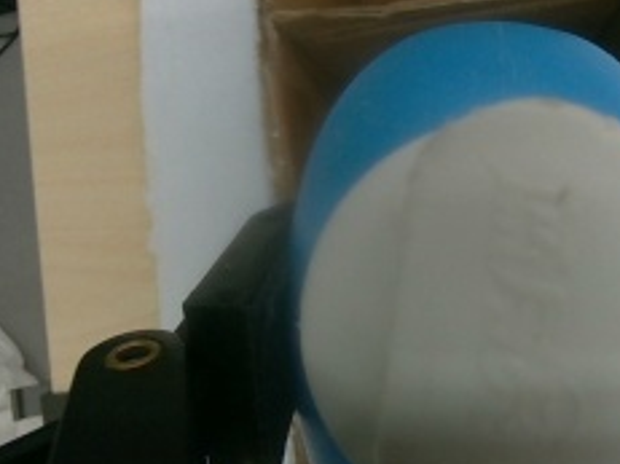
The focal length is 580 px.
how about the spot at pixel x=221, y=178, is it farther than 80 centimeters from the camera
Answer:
no
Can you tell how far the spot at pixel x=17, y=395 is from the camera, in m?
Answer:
1.132 meters
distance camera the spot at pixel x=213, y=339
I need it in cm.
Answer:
7.6 centimeters
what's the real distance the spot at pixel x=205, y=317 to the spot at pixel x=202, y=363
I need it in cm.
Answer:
0.6 centimeters
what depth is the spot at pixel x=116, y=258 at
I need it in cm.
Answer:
36.9 centimeters
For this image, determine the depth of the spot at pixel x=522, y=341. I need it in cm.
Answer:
6.0 centimeters
